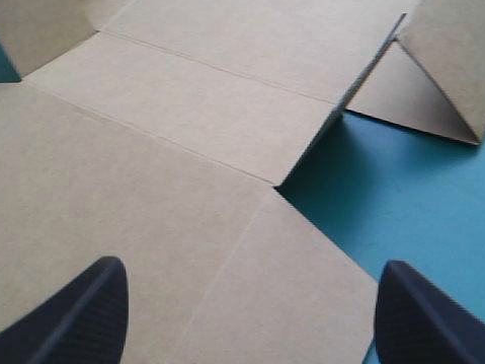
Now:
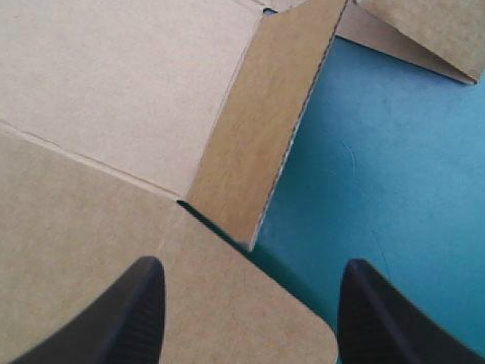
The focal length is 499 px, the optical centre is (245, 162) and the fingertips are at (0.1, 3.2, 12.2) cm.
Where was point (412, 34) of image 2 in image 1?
[434, 74]
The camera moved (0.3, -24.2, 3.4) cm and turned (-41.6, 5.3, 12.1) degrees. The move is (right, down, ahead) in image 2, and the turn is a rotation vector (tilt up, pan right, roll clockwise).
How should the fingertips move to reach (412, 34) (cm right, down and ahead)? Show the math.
In image 1: (434, 74)
Lens distortion: small
Without the rotation = (434, 74) rotated by (41.6, -5.3, -12.1) degrees = (391, -519)
Disparity in y = -519 - 34 = -553 px
Pixels from centre = -519 - 162 = -681 px
Depth = (focal length × move down - pixels from centre × move ahead) / disparity = (499 × (-24.2) - (-681) × 3.4) / (-553) = (-12075.8 - (-2315.4)) / (-553) = -9760.4 / (-553) = 17.6 cm
Right of the camera = (x - centre x) × depth / focal length = (412 - 245) × 17.6 / 499 = 5.9 cm
Down from the camera = (y - centre y) × depth / focal length = (34 - 162) × 17.6 / 499 = -4.5 cm
From the fingertips = (right, down, depth) - fingertips = (5.9, -4.5, 17.6) - (0.1, 3.2, 12.2) = (5.8, -7.7, 5.4) cm
Would closing now pinch that exact spot? no
